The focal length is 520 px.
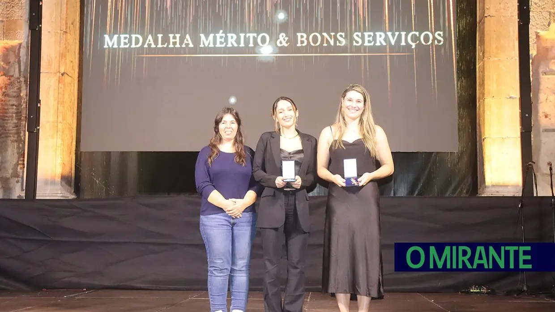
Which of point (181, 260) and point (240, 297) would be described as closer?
point (240, 297)

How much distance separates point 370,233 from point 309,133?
3355 millimetres

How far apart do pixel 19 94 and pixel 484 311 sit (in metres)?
6.22

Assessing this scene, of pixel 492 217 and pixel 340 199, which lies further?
pixel 492 217

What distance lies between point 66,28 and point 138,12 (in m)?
1.01

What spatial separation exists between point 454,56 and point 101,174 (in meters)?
4.86

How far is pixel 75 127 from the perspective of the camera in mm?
7000

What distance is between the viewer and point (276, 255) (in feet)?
11.0

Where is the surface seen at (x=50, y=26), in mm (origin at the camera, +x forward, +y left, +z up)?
(6754, 2941, 1678)

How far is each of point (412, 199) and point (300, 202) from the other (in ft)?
7.20

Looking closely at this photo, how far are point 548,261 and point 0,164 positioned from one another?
265 inches

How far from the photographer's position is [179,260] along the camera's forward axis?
5.30 m

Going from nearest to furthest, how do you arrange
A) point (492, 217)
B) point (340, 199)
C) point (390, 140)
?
point (340, 199) → point (492, 217) → point (390, 140)

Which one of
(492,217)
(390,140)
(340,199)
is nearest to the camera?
(340,199)

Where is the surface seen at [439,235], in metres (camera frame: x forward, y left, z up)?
(5.12, -1.60, -0.78)

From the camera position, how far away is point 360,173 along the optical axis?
314 centimetres

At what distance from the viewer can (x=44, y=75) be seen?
6.70 meters

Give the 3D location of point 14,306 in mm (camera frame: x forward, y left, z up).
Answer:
(4355, 2204, -1262)

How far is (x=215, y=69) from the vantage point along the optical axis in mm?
6504

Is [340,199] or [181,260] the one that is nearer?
[340,199]

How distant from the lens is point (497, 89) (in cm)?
633

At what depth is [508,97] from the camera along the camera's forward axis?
6.31 meters

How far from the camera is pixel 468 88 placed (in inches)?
264
